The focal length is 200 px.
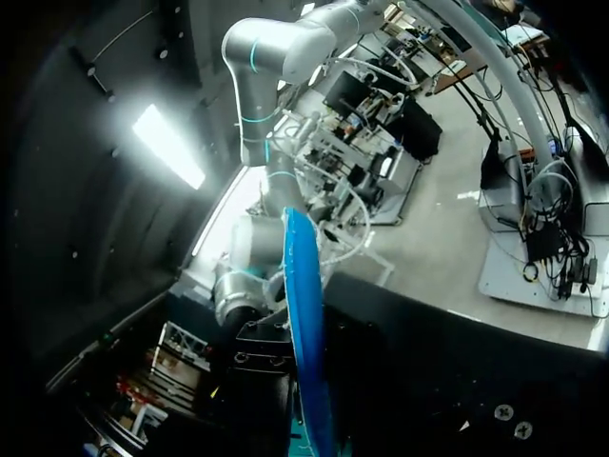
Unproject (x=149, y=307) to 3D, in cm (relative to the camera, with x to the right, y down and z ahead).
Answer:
(-395.3, 178.8, 353.8)

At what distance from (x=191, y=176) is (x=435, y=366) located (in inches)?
140.71

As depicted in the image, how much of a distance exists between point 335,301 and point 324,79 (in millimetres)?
5918

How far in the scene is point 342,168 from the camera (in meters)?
3.627

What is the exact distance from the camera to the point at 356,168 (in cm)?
219.4

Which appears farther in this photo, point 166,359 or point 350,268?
point 166,359

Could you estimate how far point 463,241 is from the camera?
0.962 metres

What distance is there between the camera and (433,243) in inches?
47.67

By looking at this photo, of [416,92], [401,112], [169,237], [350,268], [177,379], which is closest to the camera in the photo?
[401,112]

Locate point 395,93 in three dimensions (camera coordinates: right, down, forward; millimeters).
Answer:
(1543, -2554, 2761)

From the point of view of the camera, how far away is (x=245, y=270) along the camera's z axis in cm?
35.0

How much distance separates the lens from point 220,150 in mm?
3734

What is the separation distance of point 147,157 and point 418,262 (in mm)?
3569

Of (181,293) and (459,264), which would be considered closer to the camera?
(459,264)

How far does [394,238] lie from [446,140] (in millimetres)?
1187

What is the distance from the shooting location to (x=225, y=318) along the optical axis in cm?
27.9

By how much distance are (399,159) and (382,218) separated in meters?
0.597

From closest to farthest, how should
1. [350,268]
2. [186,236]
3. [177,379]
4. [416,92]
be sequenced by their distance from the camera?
[350,268]
[177,379]
[416,92]
[186,236]

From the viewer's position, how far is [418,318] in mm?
287

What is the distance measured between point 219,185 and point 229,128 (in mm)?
1717

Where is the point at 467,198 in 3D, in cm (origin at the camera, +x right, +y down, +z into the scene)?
(107.9, -24.6, 105.6)

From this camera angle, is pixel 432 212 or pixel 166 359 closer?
pixel 432 212

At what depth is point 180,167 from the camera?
2319mm
